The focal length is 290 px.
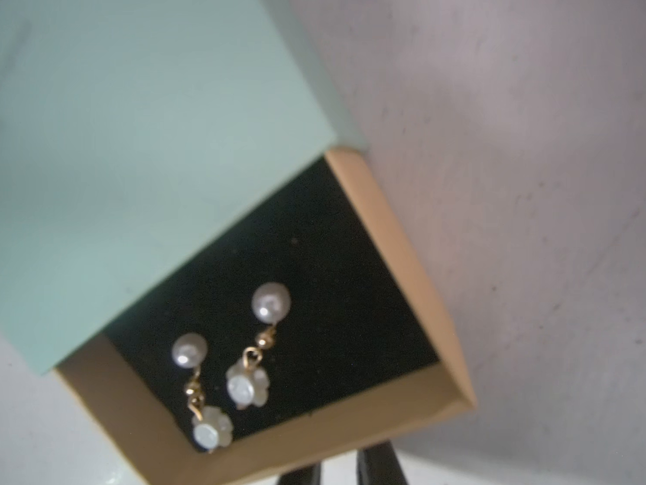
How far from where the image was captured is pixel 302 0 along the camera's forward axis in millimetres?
65

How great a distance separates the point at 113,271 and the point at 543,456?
121mm

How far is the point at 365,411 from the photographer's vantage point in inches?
3.01

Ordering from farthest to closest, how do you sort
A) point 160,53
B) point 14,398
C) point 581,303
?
point 14,398 > point 581,303 > point 160,53

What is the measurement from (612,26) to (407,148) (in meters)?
0.04

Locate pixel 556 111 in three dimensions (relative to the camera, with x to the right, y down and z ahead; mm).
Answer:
(48, -25, 63)

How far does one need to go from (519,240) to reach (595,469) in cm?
6.6

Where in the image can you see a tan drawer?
(404, 263)

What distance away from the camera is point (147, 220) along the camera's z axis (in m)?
0.06

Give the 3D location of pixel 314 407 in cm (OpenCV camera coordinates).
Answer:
(-0.3, 4.7, 8.7)

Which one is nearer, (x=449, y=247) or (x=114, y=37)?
(x=114, y=37)

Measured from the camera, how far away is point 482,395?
3.32 inches

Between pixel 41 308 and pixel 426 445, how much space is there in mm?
111

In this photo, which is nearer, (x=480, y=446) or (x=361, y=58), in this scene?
(x=361, y=58)

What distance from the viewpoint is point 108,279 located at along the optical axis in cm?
5.8

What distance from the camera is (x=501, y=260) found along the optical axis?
2.90 inches

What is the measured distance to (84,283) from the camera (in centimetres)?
6.0

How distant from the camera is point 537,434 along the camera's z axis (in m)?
0.08
